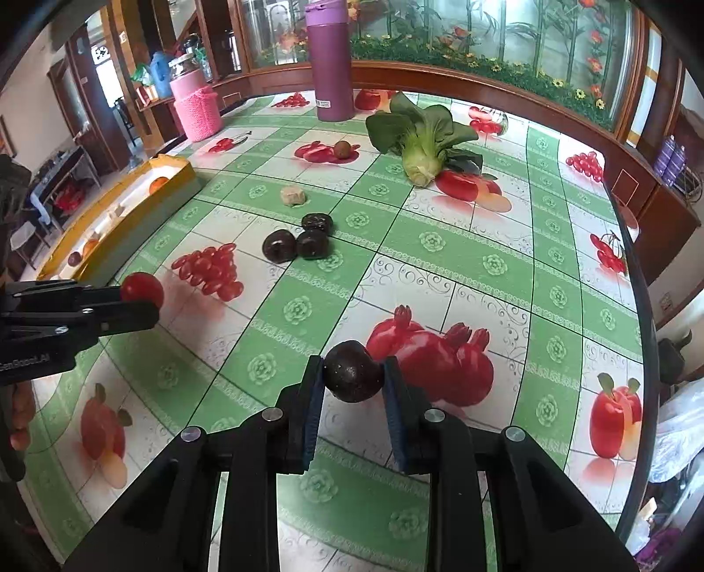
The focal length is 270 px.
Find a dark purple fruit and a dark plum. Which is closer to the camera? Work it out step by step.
Dark purple fruit: pixel (353, 376), depth ≈ 10.9 cm
Dark plum: pixel (311, 243), depth ≈ 20.0 cm
Comparison: 10.9 < 20.0
Closer: dark purple fruit
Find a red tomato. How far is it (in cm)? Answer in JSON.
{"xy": [140, 284], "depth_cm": 12.8}
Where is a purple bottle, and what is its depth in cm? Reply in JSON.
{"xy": [331, 70], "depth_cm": 29.9}
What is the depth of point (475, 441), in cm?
6.7
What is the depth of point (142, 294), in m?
0.129
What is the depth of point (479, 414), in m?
0.142
